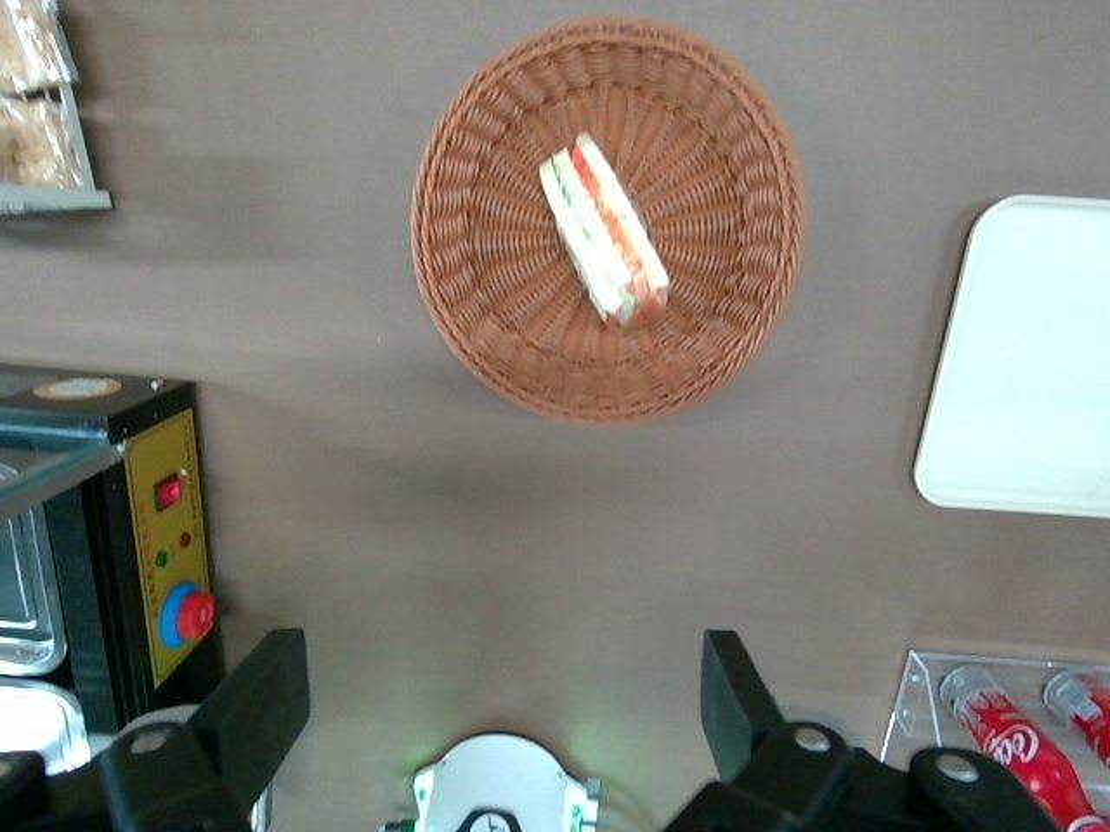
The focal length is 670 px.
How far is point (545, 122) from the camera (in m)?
0.52
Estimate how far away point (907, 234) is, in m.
0.55
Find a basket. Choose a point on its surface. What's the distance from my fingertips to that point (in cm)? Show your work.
Where the fingertips would meet: at (509, 640), depth ≈ 16.3 cm
Basket: at (503, 328), depth ≈ 57.1 cm
Forward = object depth − fingertip depth = 57.1 − 16.3 = 40.8 cm
Right of the fingertips ≈ -3.5 cm
Down from the fingertips ≈ -13.4 cm
Distance = √(forward² + right² + down²) = √(40.8² + (-3.5)² + (-13.4)²) = 43.1 cm
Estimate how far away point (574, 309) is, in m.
0.57
